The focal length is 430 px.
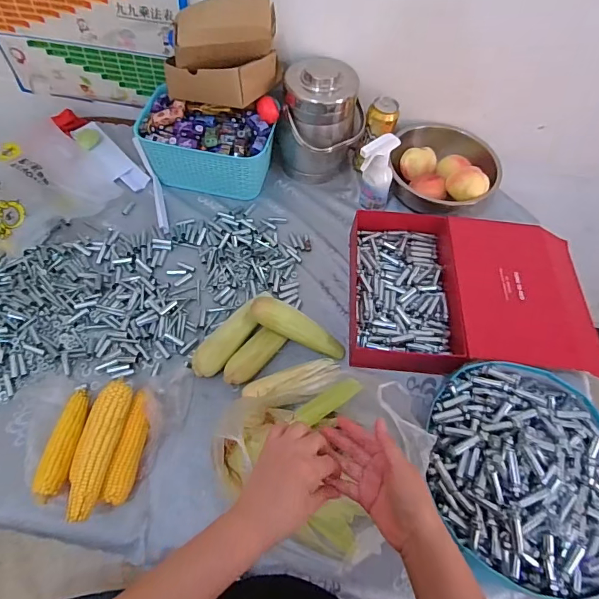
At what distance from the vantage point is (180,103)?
0.852m

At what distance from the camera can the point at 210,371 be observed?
717 millimetres

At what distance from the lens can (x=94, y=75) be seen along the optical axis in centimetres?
95.1

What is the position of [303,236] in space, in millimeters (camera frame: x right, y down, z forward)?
(4, -137, 905)

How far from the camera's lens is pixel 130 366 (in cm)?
73.3

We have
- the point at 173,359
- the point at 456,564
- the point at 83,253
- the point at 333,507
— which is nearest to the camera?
the point at 456,564

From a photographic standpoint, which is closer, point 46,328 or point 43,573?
point 46,328

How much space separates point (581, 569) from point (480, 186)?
2.091 ft

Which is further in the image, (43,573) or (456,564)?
(43,573)

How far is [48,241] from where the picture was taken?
2.748 ft

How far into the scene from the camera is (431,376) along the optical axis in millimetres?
782

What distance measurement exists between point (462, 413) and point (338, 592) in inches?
11.97

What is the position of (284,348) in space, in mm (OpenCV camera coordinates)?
(-31, 85, 766)

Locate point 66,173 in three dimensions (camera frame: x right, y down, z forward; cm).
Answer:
(-49.4, -26.7, 85.6)

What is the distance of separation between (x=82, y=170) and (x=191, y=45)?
0.370 metres

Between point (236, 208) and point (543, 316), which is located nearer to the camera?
point (543, 316)

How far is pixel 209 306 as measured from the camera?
2.645 feet

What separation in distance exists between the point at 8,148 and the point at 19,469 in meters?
0.635

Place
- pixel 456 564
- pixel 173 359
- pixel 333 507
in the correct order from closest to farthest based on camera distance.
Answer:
1. pixel 456 564
2. pixel 333 507
3. pixel 173 359

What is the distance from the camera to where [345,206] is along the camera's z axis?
0.960 meters

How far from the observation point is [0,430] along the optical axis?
66.6cm

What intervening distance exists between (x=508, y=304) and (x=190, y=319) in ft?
1.852

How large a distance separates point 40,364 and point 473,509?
2.318 feet
